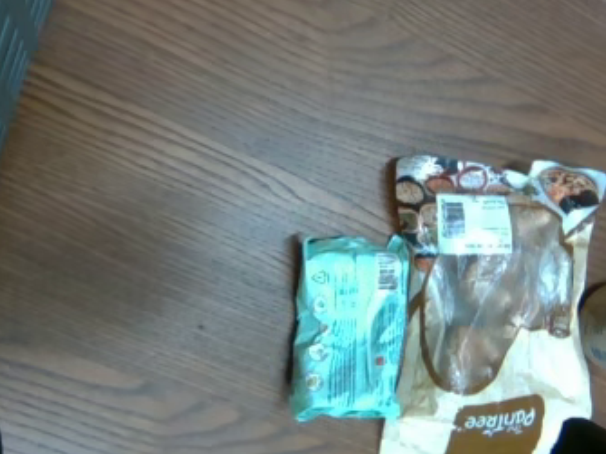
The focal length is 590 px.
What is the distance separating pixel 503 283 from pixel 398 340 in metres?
0.081

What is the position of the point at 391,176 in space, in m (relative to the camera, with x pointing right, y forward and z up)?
(0.061, 0.413, 0.035)

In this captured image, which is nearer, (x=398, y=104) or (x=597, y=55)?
(x=398, y=104)

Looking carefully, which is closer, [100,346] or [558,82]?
[100,346]

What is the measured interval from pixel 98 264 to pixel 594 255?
0.363 metres

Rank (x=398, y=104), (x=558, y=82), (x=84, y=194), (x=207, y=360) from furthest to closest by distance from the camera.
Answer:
(x=558, y=82) → (x=398, y=104) → (x=207, y=360) → (x=84, y=194)

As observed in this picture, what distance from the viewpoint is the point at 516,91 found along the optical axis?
43.4cm

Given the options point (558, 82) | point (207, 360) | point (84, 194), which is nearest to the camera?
point (84, 194)

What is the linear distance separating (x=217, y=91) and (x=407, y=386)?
0.234 m

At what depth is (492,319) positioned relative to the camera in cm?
40.3

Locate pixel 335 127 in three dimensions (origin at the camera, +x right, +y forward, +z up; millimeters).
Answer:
(21, 401, 67)

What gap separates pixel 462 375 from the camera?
396 mm

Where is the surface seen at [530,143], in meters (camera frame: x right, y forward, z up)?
(0.166, 0.439, 0.061)

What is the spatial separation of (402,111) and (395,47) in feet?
0.143

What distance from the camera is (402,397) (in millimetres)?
399

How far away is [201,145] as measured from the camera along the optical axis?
0.379 metres

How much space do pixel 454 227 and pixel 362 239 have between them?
61 millimetres

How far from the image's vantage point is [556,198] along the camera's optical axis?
0.417 metres

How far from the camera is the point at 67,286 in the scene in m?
0.362

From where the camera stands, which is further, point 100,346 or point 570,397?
point 570,397

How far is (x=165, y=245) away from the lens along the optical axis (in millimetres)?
377

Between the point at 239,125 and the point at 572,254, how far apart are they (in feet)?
0.820

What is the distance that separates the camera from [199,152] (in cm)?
37.9
